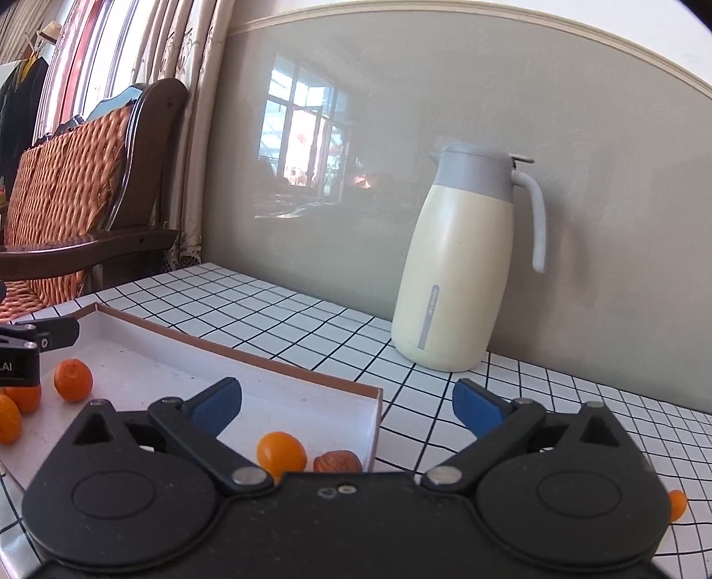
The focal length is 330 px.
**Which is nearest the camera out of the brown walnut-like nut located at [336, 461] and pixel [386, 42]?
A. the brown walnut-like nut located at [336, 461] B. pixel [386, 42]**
A.

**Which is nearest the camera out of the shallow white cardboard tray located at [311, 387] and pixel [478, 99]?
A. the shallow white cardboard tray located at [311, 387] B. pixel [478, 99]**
A.

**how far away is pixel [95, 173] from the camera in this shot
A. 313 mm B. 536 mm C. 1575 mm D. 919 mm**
B.

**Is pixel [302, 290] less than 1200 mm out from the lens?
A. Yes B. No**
A.

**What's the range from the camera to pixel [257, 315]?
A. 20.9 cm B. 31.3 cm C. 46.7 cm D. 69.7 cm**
C.

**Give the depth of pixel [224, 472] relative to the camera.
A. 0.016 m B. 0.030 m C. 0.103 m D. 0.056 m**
D.

